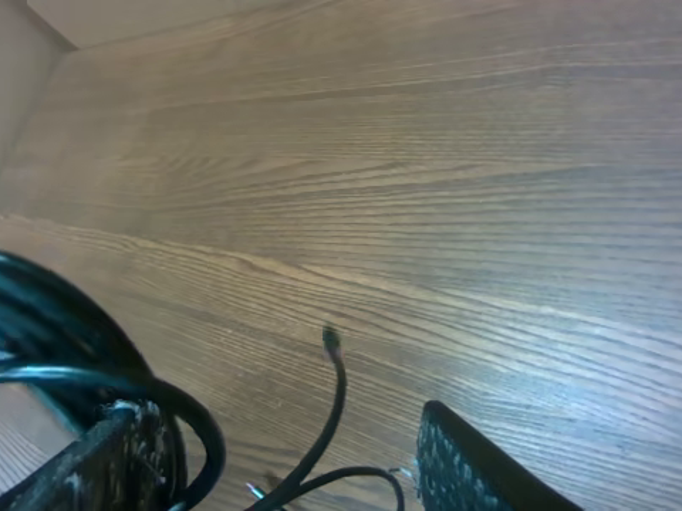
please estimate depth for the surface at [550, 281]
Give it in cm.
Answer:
36.2cm
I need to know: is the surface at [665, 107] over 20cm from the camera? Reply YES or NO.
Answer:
YES
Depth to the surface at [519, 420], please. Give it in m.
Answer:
0.336m
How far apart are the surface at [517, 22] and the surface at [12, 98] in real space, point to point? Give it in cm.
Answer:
92.7cm
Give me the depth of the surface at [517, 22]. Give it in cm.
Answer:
46.4cm
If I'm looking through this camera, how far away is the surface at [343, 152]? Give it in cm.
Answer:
49.4cm
